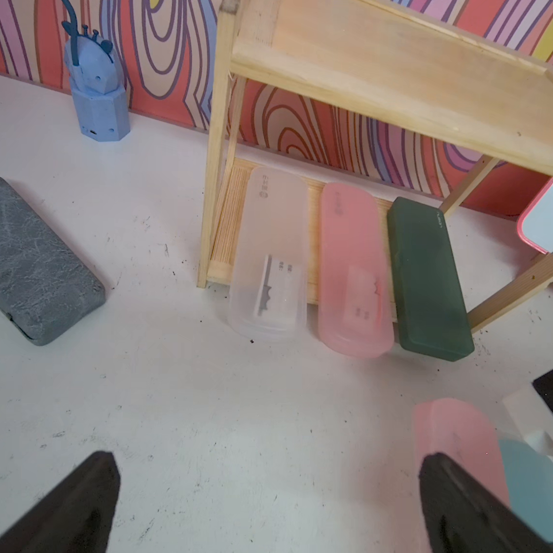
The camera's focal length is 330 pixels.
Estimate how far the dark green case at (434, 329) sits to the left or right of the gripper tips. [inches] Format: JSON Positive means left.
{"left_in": -6.4}
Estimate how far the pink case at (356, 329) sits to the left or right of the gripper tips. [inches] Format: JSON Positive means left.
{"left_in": -3.2}
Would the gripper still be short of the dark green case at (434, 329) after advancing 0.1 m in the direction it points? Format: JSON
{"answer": true}
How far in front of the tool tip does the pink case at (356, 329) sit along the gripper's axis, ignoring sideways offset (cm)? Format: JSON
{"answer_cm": 20.3}
